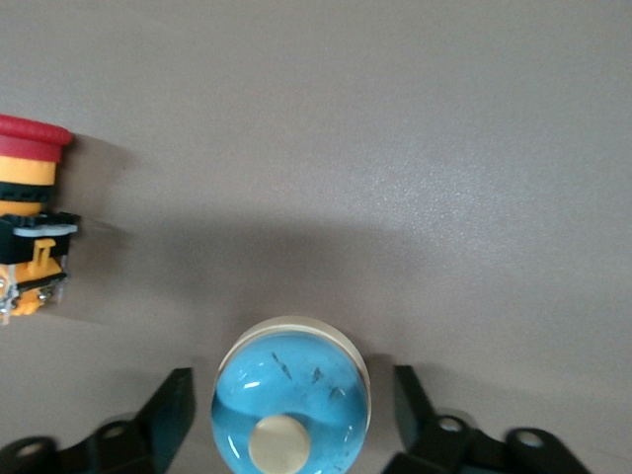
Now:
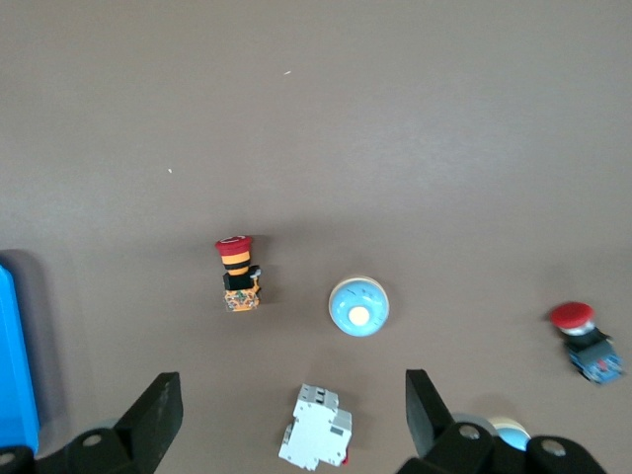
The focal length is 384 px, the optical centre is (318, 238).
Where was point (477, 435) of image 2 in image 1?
on the gripper
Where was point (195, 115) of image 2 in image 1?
out of view
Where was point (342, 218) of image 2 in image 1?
[322, 165]
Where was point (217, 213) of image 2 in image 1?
[19, 53]
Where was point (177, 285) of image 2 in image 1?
out of view
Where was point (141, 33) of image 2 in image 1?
out of view
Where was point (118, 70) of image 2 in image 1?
out of view
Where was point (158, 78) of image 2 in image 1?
out of view
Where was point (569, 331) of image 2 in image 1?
out of view
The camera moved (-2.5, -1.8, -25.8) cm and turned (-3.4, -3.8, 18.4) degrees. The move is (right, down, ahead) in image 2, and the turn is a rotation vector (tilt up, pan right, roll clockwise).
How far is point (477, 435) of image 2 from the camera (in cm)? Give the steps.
Same point in image 1: it moves with the camera, so can't triangulate
Depth ≈ 10.1 cm
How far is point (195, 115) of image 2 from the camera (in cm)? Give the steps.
Same point in image 1: out of view, so can't triangulate
Depth ≈ 41.3 cm
